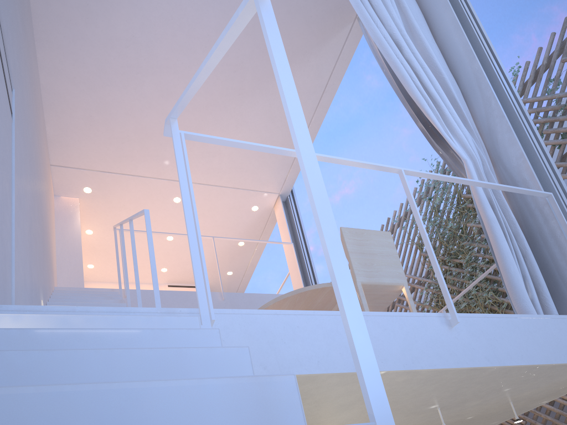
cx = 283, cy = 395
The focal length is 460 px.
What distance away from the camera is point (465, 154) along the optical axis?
6.00 ft

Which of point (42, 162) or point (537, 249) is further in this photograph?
point (42, 162)

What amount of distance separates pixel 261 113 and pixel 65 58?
1221mm

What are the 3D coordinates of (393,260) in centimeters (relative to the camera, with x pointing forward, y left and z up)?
(147, -35, 44)

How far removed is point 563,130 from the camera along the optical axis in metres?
3.35

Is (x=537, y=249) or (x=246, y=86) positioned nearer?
(x=537, y=249)

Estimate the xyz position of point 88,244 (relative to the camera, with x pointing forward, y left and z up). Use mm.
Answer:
(3977, 1704, 1317)

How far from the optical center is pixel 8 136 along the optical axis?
4.38ft

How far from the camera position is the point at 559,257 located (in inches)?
63.9

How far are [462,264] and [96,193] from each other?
126 inches

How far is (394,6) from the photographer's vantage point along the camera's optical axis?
212cm

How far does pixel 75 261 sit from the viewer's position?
3.28m

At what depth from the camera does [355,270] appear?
1.39 metres

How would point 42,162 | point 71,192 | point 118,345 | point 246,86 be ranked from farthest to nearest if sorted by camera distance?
point 71,192 → point 246,86 → point 42,162 → point 118,345

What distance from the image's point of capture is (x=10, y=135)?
1.38 metres

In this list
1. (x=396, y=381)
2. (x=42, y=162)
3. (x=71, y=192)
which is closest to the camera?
(x=396, y=381)

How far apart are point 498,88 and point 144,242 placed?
120 inches

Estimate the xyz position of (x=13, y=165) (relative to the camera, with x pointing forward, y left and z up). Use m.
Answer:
(1.39, 0.82, 0.70)

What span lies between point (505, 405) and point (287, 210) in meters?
2.88

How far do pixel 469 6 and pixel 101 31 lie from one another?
1.91 meters

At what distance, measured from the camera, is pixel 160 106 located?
2.96m

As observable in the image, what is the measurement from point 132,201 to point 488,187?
2.96m

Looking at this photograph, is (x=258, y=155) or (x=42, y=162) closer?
(x=42, y=162)
